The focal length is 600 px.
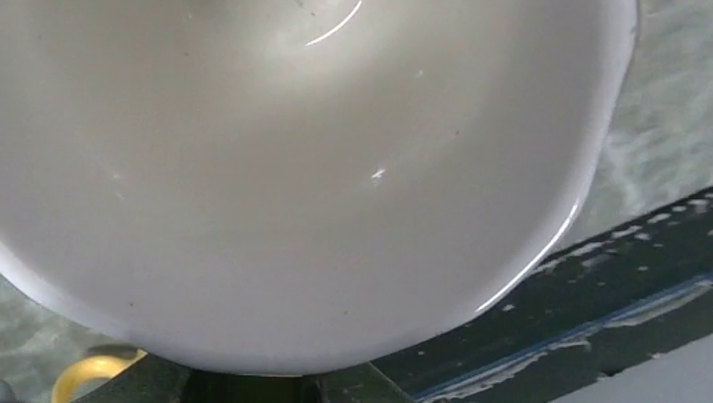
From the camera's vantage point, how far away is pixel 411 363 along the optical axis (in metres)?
0.34

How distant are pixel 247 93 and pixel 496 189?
53 mm

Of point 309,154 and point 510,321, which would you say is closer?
point 309,154

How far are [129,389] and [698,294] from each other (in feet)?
1.20

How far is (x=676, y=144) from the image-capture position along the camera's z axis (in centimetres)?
30.4

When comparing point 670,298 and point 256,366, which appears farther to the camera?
point 670,298

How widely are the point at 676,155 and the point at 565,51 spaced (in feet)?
0.79

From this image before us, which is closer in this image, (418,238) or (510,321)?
(418,238)

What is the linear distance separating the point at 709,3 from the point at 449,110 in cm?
21.3

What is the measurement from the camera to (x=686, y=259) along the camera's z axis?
348 millimetres

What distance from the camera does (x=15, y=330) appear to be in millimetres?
261

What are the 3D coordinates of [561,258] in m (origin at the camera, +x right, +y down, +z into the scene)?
(0.107, 0.030, 0.326)

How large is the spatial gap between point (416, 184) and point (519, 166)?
0.02m

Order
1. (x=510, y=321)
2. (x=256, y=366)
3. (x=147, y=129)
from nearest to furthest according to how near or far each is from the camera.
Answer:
(x=256, y=366)
(x=147, y=129)
(x=510, y=321)

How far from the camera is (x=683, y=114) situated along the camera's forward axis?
29.5 cm

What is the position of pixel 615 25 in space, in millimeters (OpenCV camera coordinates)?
(38, -26, 94)

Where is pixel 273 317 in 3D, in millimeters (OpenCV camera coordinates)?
(-13, 18, 89)

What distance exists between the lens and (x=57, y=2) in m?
0.10

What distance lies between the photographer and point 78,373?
26.0cm

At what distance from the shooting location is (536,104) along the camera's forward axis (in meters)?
0.10

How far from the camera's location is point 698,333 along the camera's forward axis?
0.39 meters

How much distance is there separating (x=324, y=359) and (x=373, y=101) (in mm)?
53

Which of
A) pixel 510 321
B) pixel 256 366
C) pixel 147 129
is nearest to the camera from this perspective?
pixel 256 366
